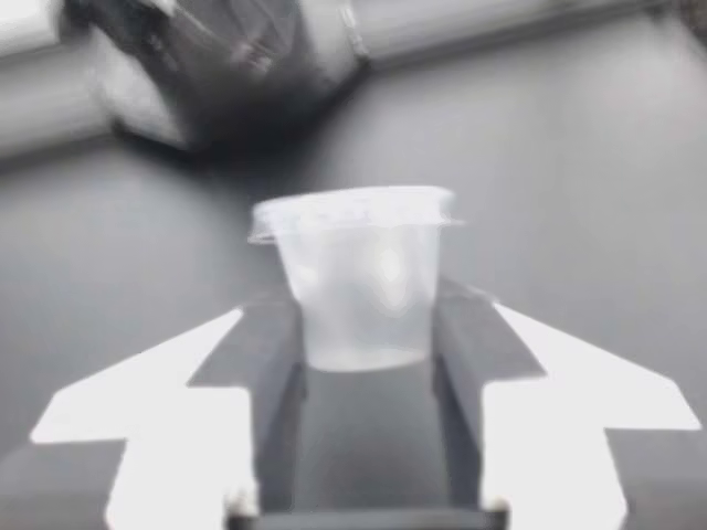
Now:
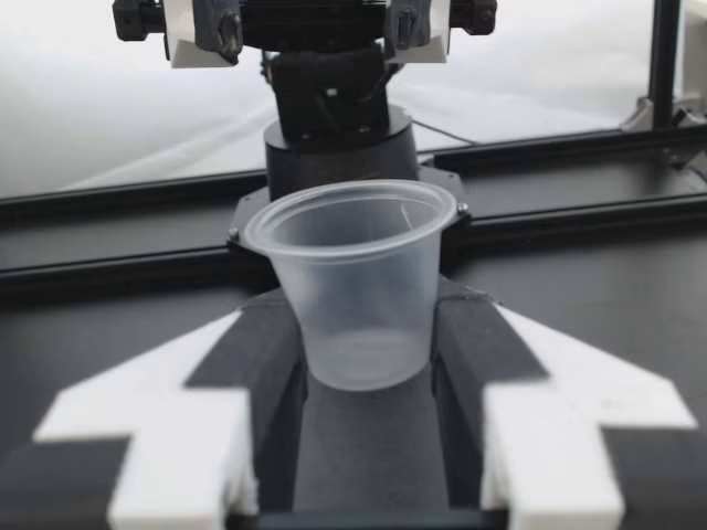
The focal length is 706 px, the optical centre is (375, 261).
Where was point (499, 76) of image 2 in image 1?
out of view
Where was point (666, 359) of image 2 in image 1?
[585, 212]
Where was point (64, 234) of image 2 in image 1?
out of view
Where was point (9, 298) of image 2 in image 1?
out of view
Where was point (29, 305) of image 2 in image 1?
out of view
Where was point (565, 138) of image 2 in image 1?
out of view
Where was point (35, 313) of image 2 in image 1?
out of view
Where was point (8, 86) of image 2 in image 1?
out of view
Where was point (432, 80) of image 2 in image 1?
out of view
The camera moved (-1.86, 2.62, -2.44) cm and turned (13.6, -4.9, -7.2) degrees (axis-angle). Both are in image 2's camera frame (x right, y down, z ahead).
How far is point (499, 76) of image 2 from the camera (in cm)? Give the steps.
Same point in image 1: out of view, so can't triangulate
Depth by eye ≈ 84.2 cm
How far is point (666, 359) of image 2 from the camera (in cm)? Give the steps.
Same point in image 1: (585, 212)
Lens distortion: small
Corrected for the turn = (585, 212) rotated by (-13.6, 4.9, 7.2) degrees = (651, 414)
Disparity in y = 414 - 359 = 55 px
Pixels from centre = 414 - 261 = 153 px
Depth = (focal length · move down - pixels from centre · move ahead) / disparity = (706 · 2.62 - 153 · (-2.44)) / 55 = (1849.72 - (-373.32)) / 55 = 2223.04 / 55 = 40.4 cm
